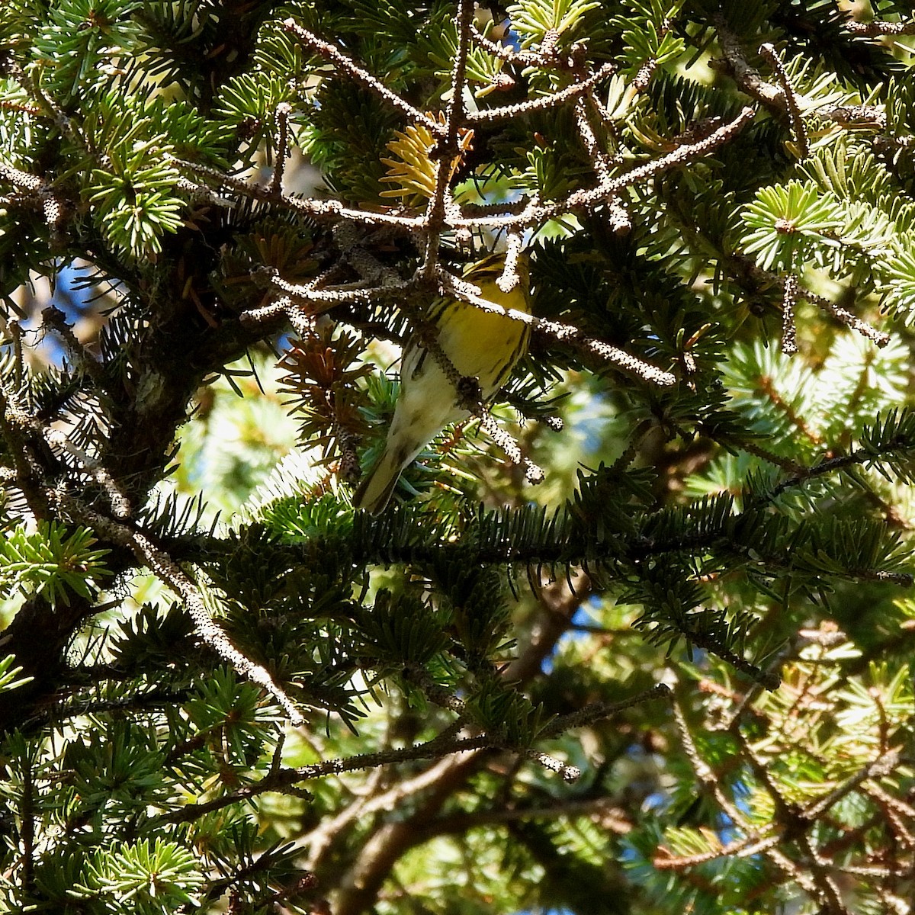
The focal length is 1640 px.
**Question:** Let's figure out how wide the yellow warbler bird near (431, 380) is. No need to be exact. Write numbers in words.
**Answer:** four centimetres

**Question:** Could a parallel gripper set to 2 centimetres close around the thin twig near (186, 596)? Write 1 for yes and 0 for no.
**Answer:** 1

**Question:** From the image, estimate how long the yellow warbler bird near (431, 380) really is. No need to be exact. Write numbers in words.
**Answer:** fourteen centimetres

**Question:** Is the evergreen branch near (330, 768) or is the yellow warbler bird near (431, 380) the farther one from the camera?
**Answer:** the yellow warbler bird

